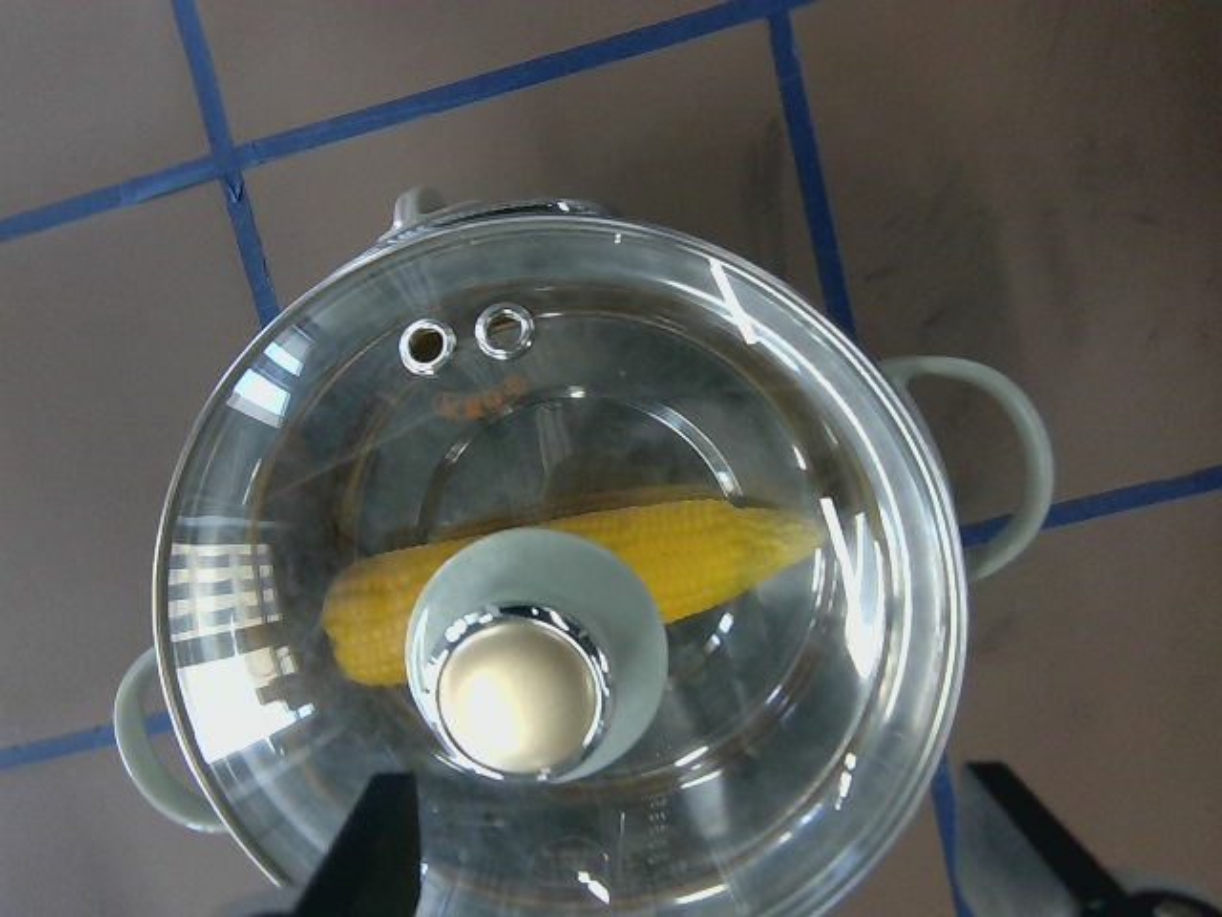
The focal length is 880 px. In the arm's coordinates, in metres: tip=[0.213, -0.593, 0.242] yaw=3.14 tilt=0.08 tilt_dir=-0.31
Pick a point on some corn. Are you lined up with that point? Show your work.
Corn: pixel (697, 553)
Spot straight below the gripper: (683, 599)
Error right in the image ≈ 0.005 m
Error up in the image ≈ 0.016 m
Image right, in the arm's axes = (cos(yaw), sin(yaw)) = (cos(3.14), sin(3.14)) = (-1.000, 0.002)
Image up, in the arm's axes = (-sin(yaw), cos(yaw)) = (-0.002, -1.000)
Move = error right × image right + error up × image up = 0.005 × (-1.000, 0.002) + 0.016 × (-0.002, -1.000) = (-0.005, -0.016) m
New position = tip + move = (0.213, -0.593) + (-0.005, -0.016) = (0.208, -0.609) m
Distance to move = √((-0.005)² + (-0.016)²) = 0.017 m
Lined up (within 0.02 m)? 0.017 < 0.02, so yes
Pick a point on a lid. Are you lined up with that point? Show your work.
Lid: pixel (749, 467)
Spot straight below the gripper: (683, 599)
Error right in the image ≈ 0.025 m
Error up in the image ≈ 0.043 m
Image right, in the arm's axes = (cos(yaw), sin(yaw)) = (cos(3.14), sin(3.14)) = (-1.000, 0.002)
Image up, in the arm's axes = (-sin(yaw), cos(yaw)) = (-0.002, -1.000)
Move = error right × image right + error up × image up = 0.025 × (-1.000, 0.002) + 0.043 × (-0.002, -1.000) = (-0.025, -0.043) m
New position = tip + move = (0.213, -0.593) + (-0.025, -0.043) = (0.188, -0.636) m
Distance to move = √((-0.025)² + (-0.043)²) = 0.050 m
Lined up (within 0.02 m)? 0.050 ≥ 0.02, so no
